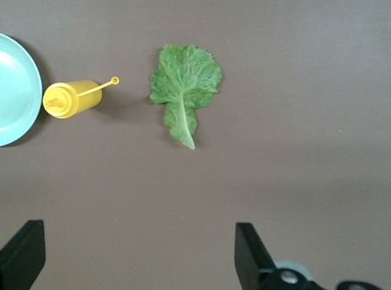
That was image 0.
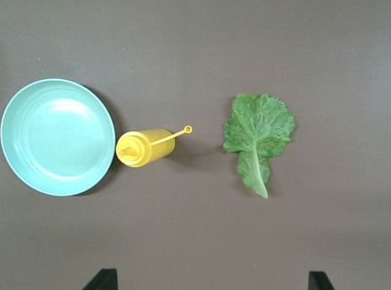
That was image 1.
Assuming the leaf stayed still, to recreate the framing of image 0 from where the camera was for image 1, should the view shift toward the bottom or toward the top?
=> toward the bottom
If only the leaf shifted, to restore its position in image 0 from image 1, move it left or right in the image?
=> left
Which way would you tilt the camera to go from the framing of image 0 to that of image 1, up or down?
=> up
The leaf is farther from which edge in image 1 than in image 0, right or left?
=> left
